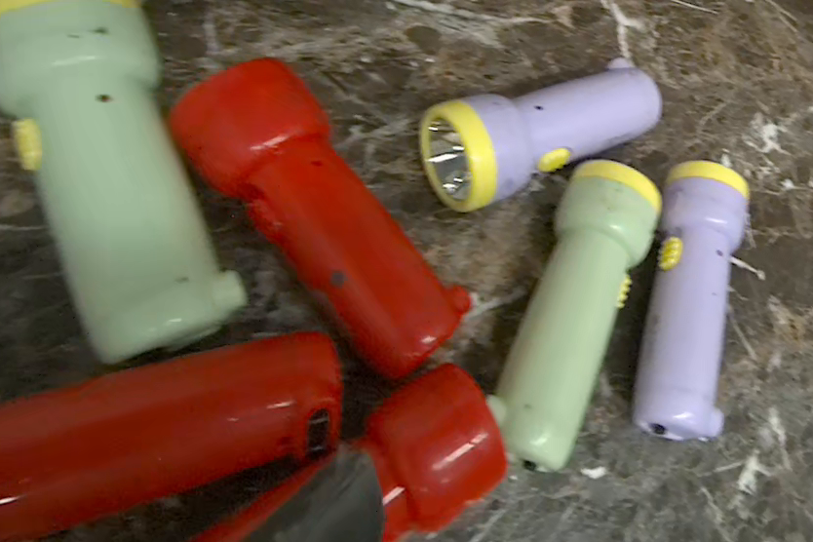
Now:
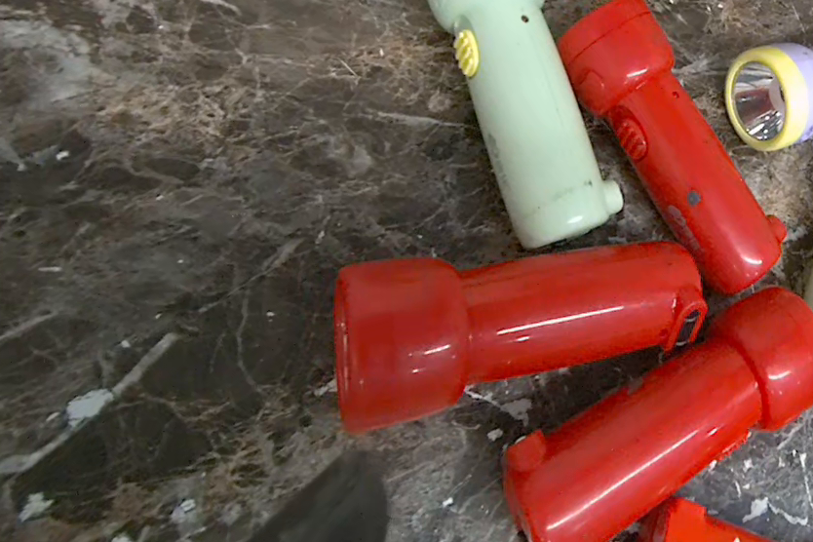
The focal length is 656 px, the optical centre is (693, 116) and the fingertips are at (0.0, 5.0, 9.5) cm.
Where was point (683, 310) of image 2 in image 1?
[305, 412]
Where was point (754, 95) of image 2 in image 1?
[447, 153]
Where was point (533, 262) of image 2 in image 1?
[97, 385]
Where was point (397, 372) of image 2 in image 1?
out of view
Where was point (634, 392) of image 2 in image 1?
[223, 527]
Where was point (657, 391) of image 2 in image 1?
[250, 523]
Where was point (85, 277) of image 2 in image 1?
out of view
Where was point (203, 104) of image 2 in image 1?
out of view
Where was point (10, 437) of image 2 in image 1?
out of view
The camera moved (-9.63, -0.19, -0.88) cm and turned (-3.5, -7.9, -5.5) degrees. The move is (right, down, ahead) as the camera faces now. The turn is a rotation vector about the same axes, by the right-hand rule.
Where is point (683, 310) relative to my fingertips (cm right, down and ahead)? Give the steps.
Match in image 1: (305, 412)
Lens distortion: small
Without the rotation = (305, 412) rotated by (3.5, 7.9, 5.5) degrees = (404, 316)
Parallax in x = 404 - 683 = -279 px
Pixels from centre = 404 - 693 = -289 px
Depth = (focal length * move right - pixels from centre * move ahead) / parallax = (656 * (-9.63) - (-289) * (-0.88)) / (-279) = (-6317.28 - 254.32) / (-279) = -6571.6 / (-279) = 23.6 cm
Right of the camera: about -0.4 cm
Down from the camera: about 6.5 cm
From the fingertips = (right, down, depth) - fingertips = (-0.4, 6.5, 23.6) - (0.0, 5.0, 9.5) = (-0.4, 1.5, 14.1) cm
Between the fingers? no
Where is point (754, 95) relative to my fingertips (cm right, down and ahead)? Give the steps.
Match in image 1: (447, 153)
Lens distortion: small
Without the rotation = (447, 153) rotated by (3.5, 7.9, 5.5) degrees = (545, 94)
Parallax in x = 545 - 754 = -209 px
Pixels from centre = 545 - 693 = -148 px
Depth = (focal length * move right - pixels from centre * move ahead) / parallax = (656 * (-9.63) - (-148) * (-0.88)) / (-209) = (-6317.28 - 130.24) / (-209) = -6447.52 / (-209) = 30.8 cm
Right of the camera = (x - centre x) * depth / focal length = (754 - 693) * 30.8 / 656 = 2.9 cm
Down from the camera = (y - centre y) * depth / focal length = (95 - 116) * 30.8 / 656 = -1.0 cm
From the fingertips = (right, down, depth) - fingertips = (2.9, -1.0, 30.8) - (0.0, 5.0, 9.5) = (2.9, -6.0, 21.3) cm
Between the fingers? no
